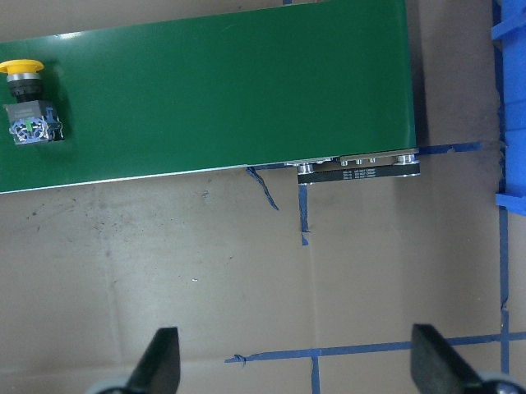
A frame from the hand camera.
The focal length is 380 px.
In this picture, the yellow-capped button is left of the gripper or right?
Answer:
left
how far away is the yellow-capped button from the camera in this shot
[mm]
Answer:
365
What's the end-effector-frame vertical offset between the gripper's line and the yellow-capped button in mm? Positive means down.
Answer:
-160
